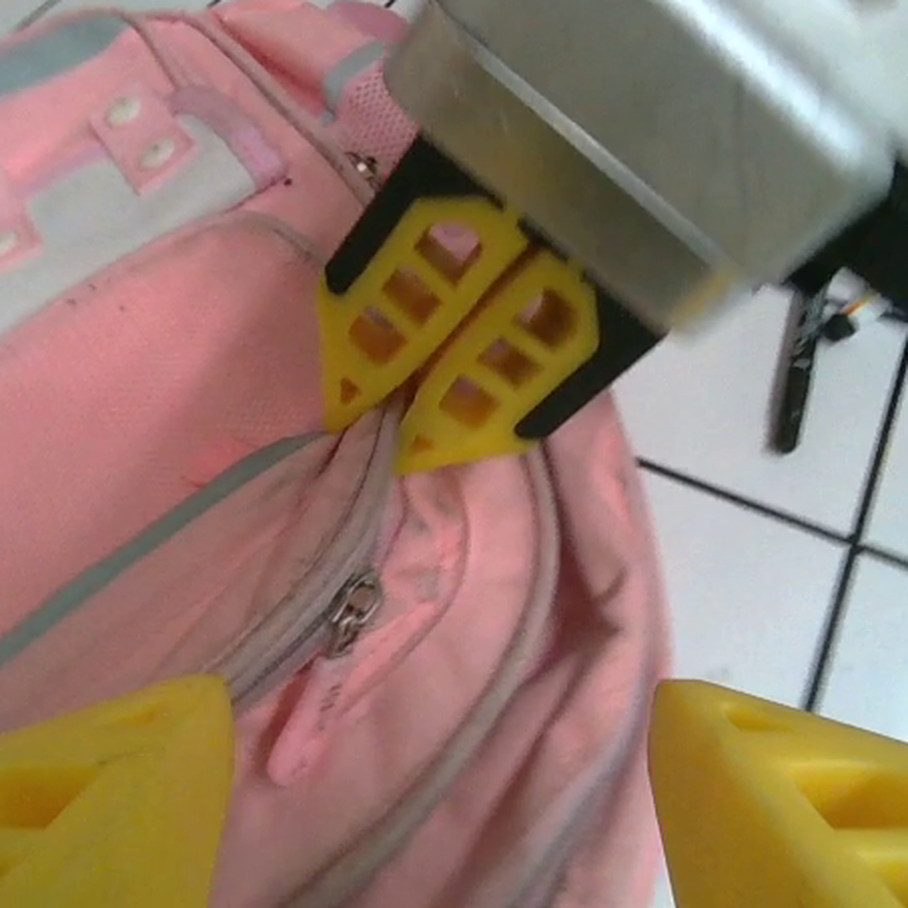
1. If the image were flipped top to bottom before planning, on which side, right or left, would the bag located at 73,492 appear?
Left
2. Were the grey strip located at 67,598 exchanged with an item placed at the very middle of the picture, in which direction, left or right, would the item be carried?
Left
